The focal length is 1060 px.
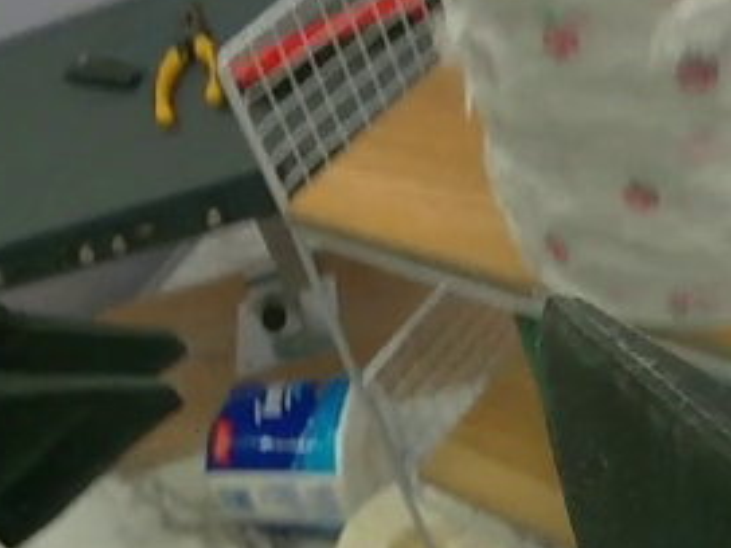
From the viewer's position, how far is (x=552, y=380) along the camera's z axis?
139 mm

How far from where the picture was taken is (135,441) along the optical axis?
0.413m

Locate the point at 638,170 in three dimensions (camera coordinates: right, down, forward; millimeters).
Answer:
(66, -26, 262)

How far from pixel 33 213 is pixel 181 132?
0.114 m

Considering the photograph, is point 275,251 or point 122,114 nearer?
point 122,114

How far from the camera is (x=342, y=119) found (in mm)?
668

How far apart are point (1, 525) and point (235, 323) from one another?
2.038ft

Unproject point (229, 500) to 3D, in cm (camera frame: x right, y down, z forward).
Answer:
(-10.1, 16.5, 78.6)

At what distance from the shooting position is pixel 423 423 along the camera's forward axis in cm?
85.9

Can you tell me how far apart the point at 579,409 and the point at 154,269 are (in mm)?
1060

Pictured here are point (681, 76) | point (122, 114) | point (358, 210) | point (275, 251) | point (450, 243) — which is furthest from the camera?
point (275, 251)

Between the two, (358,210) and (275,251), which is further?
(275,251)

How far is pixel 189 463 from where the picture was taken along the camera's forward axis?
0.915 metres

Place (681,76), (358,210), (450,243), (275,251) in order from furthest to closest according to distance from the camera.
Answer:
(275,251) > (358,210) > (450,243) > (681,76)

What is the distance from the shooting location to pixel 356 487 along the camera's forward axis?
2.497 feet

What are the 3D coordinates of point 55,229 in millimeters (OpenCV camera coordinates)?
(-204, -29, 678)

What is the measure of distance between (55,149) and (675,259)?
55.9 centimetres

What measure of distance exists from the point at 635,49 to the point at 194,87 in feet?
1.761

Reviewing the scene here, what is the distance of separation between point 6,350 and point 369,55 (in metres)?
0.354

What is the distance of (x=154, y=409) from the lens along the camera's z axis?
0.410 meters

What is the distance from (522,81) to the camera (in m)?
0.262

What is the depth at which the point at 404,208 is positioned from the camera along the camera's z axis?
15.03 inches

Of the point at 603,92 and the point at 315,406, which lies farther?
the point at 315,406
